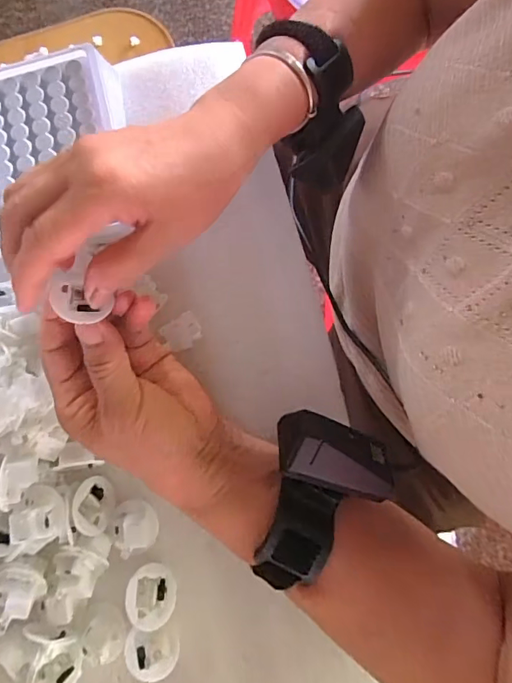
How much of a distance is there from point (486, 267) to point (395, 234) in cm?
7.0

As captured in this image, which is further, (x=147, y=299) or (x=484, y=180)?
(x=147, y=299)

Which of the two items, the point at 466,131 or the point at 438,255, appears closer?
the point at 466,131

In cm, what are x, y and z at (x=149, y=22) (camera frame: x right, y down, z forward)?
(-8.7, -26.0, 30.2)

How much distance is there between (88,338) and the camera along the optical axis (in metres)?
0.242

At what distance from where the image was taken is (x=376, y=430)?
44.6cm

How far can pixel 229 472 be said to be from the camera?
0.285 metres

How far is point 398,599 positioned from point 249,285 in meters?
0.200

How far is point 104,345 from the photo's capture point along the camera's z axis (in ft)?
0.802

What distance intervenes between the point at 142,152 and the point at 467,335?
175mm

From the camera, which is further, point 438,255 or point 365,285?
point 365,285

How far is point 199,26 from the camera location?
976 millimetres

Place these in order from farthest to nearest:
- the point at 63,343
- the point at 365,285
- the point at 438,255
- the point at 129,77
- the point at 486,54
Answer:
the point at 365,285 > the point at 129,77 > the point at 63,343 > the point at 438,255 > the point at 486,54

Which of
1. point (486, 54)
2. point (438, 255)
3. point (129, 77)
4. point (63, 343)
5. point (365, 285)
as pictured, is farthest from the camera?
point (365, 285)

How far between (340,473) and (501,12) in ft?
0.830

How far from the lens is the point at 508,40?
0.576 ft

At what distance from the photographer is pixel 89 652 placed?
13.26 inches

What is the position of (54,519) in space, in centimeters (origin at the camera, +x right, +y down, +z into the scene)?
(-12.5, 10.0, 30.5)

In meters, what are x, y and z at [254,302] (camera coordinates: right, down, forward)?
(-0.001, -0.035, 0.327)

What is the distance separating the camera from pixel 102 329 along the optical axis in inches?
9.54

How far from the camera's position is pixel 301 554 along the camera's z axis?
281mm

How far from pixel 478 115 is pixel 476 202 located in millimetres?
41

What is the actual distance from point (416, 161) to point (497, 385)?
0.388 ft
